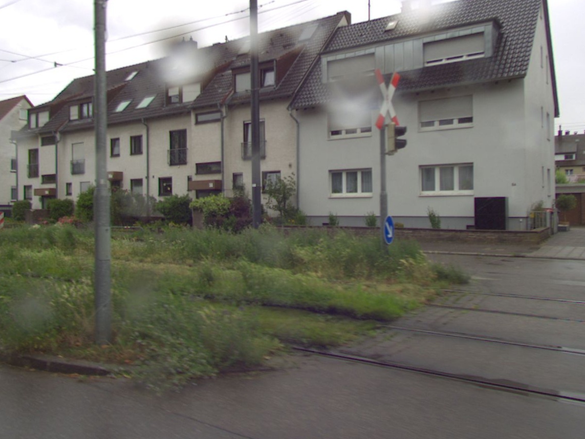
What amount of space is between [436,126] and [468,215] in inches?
157

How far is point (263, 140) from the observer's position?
27.2 m

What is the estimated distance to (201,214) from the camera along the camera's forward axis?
25578 millimetres

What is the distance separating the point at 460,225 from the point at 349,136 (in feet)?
21.4

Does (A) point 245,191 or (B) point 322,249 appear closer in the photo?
(B) point 322,249

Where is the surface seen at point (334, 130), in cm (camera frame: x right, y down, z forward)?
(202, -420, 2477)

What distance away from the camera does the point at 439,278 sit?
988 cm

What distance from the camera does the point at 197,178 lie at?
2872 centimetres

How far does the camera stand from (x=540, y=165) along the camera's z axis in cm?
2353

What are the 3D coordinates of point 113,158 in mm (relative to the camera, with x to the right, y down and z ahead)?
(-12019, -4018, 33767)

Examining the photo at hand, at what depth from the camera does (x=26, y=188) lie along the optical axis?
3947 cm

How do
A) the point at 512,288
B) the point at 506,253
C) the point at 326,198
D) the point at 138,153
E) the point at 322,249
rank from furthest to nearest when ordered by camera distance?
the point at 138,153 → the point at 326,198 → the point at 506,253 → the point at 322,249 → the point at 512,288

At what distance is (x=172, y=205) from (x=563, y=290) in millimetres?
23026

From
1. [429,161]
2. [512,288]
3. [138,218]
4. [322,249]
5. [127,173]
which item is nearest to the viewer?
[512,288]

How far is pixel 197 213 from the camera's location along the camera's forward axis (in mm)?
25635

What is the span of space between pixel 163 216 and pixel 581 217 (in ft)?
87.4

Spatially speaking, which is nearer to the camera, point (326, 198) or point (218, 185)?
point (326, 198)

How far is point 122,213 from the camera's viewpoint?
2927 cm

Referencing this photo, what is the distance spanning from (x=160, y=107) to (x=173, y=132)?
2446 mm

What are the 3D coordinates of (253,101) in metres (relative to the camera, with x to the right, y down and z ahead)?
(-2.10, -6.10, 26.91)

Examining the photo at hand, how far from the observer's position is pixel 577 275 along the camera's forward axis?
10365 millimetres

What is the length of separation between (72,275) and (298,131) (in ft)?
54.9

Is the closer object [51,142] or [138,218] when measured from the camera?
[138,218]
